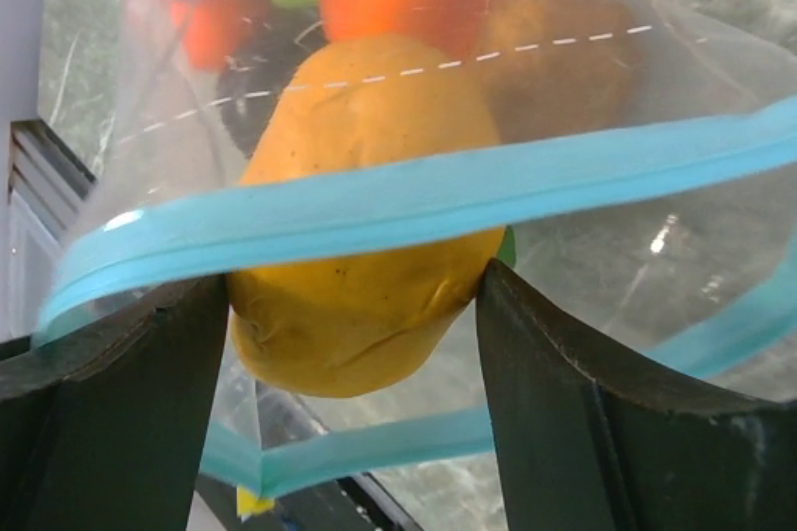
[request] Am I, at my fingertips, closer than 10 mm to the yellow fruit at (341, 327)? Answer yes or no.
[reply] No.
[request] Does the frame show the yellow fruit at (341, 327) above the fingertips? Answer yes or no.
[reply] No.
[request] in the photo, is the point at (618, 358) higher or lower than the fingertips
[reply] Lower.
